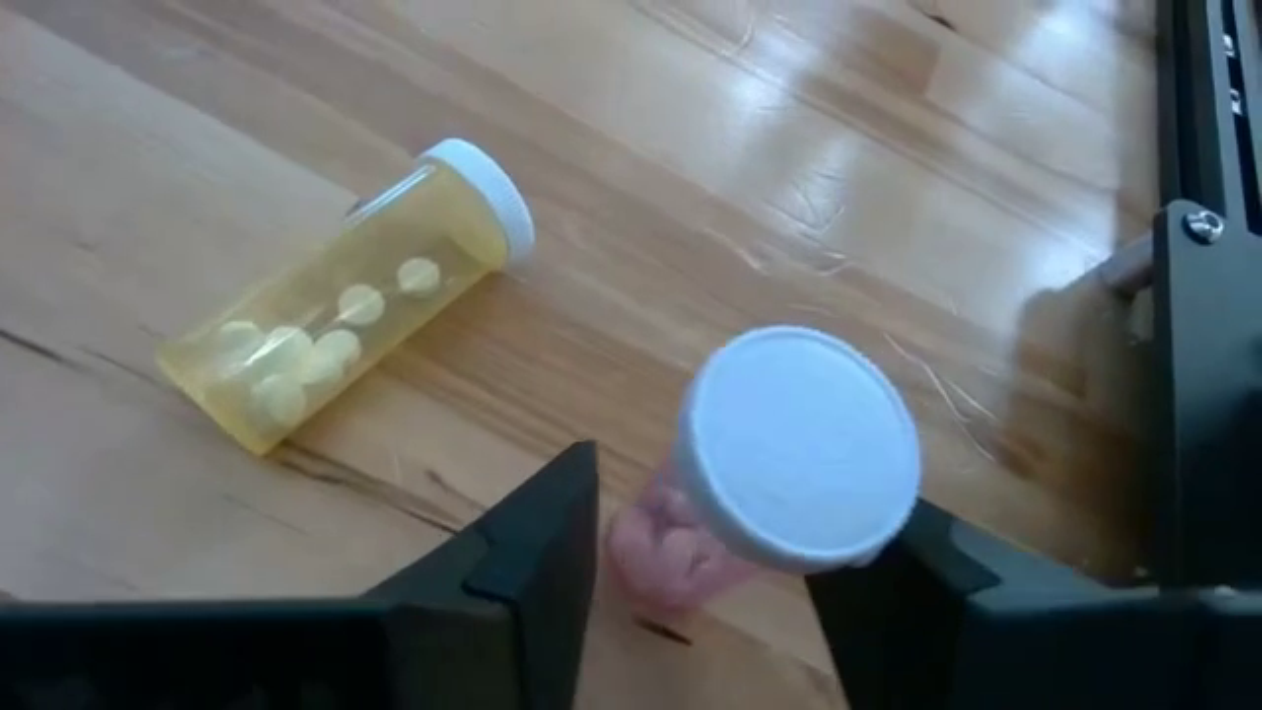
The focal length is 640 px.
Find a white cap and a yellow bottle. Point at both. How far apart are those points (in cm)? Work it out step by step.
White cap: pixel (795, 456), depth ≈ 6.3 cm
Yellow bottle: pixel (279, 354), depth ≈ 10.8 cm
Difference in the image plane ≈ 7.8 cm
Depth difference = 10.8 - 6.3 = 4.5 cm
Distance = √(difference in the image plane² + depth difference²) = √(7.8² + 4.5²) = 9.0 cm
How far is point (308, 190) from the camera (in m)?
0.137
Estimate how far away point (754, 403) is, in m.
0.065
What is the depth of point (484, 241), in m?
0.125
